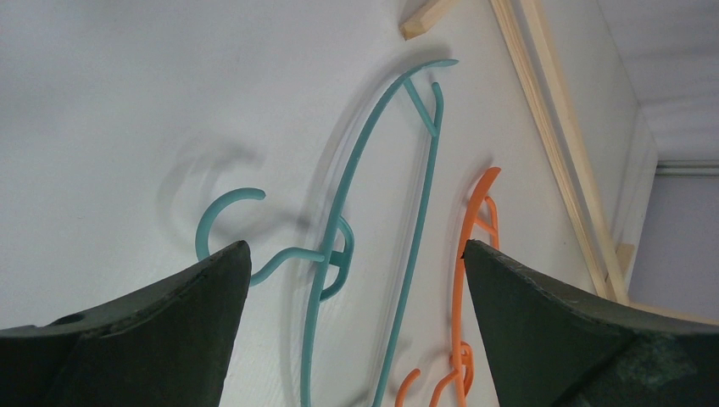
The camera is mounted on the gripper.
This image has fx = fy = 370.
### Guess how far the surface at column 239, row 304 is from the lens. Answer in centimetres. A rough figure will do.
roughly 13 centimetres

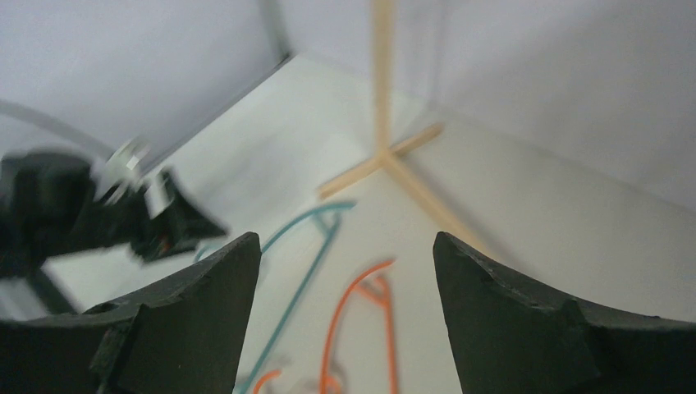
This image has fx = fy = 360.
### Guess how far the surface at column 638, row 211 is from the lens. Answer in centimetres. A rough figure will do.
roughly 56 centimetres

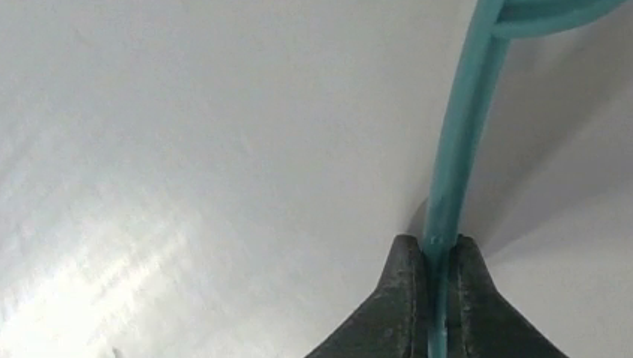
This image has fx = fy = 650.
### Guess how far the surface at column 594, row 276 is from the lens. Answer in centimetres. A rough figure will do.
roughly 14 centimetres

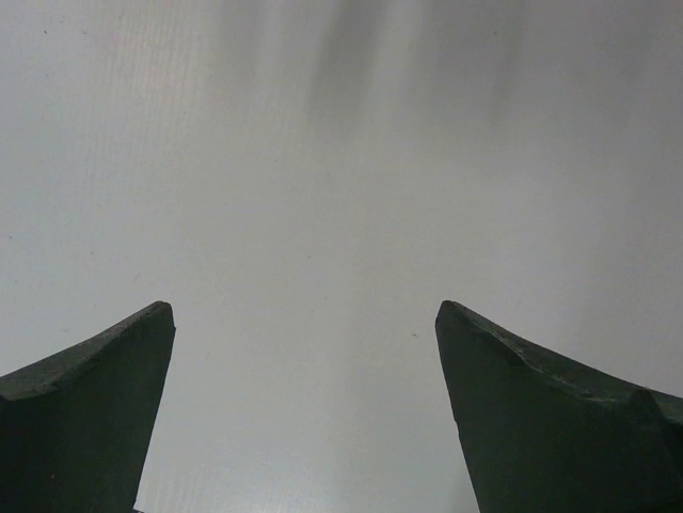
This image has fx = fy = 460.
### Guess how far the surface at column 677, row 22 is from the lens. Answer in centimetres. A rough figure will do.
roughly 21 centimetres

